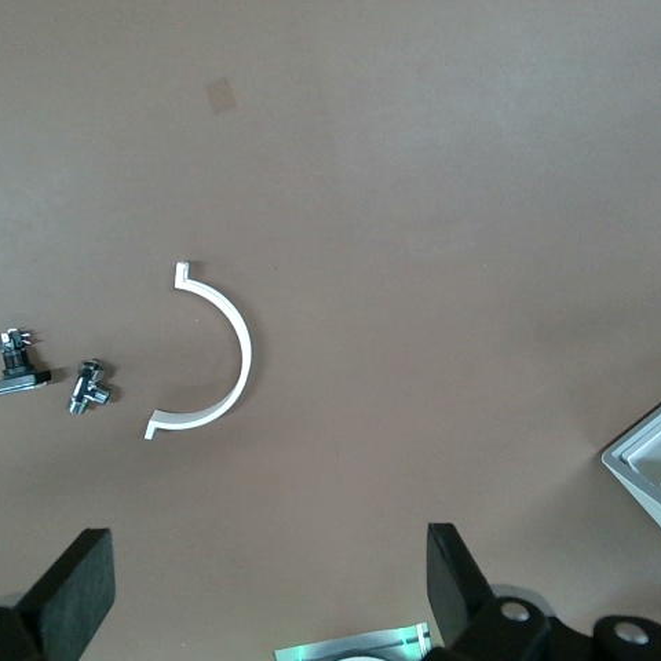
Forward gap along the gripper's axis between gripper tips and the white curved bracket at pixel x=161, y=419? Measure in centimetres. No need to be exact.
40 cm
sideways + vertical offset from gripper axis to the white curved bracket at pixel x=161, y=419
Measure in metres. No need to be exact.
Left 0.14 m, down 0.06 m
